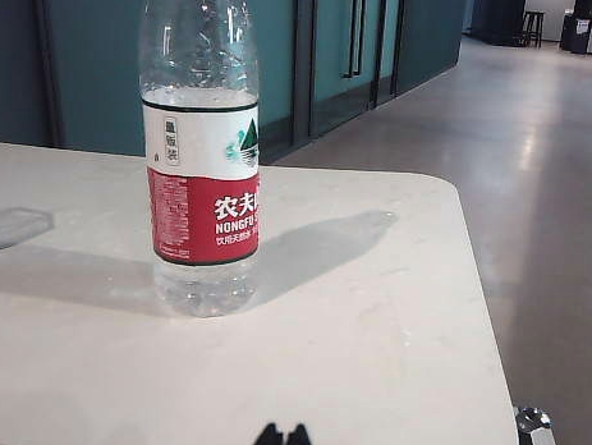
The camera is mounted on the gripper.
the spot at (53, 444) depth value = 26.8cm.
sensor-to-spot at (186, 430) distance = 27.5cm.
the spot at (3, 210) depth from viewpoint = 52.6cm.
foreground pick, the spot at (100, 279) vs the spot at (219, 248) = The spot at (219, 248).
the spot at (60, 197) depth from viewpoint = 56.2cm.
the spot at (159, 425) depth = 27.9cm.
